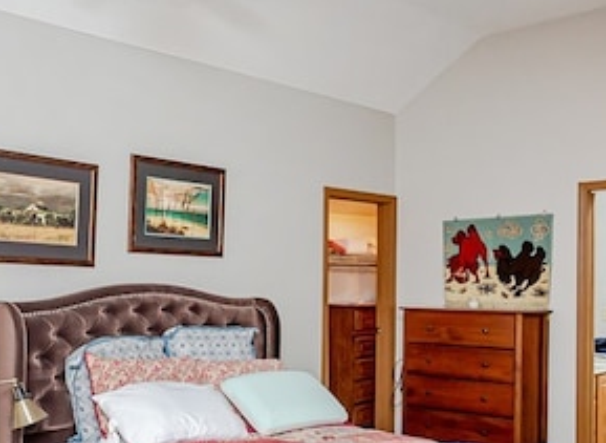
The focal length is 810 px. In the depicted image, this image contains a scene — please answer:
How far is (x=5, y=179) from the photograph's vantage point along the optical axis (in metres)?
3.88

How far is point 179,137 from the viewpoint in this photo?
4799 millimetres

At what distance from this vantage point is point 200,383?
4.05m

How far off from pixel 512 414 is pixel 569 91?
2.20 metres

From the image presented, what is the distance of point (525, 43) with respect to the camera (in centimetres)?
596

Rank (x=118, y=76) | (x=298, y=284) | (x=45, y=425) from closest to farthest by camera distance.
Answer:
1. (x=45, y=425)
2. (x=118, y=76)
3. (x=298, y=284)

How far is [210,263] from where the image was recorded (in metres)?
4.95

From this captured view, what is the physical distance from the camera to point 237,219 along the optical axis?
514cm

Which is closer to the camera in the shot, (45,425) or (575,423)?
(45,425)

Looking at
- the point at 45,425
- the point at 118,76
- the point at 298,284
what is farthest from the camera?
the point at 298,284

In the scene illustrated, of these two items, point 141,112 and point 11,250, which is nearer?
point 11,250

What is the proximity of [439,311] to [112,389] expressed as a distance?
2718 millimetres

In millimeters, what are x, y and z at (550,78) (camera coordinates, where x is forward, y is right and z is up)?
(5825, 1663, 947)

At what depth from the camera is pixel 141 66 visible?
460 cm

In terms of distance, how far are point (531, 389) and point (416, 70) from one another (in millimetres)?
2428

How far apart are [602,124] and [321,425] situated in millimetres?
2903

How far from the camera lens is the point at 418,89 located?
6393mm

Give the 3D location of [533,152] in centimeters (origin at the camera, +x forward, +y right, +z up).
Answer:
(586, 158, 46)

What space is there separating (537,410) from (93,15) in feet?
12.2

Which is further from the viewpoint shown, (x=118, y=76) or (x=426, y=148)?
(x=426, y=148)

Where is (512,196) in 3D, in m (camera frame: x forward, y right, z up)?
(5.93, 1.47, 0.16)

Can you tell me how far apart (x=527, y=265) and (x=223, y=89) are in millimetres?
2447

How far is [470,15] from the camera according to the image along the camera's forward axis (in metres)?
5.64
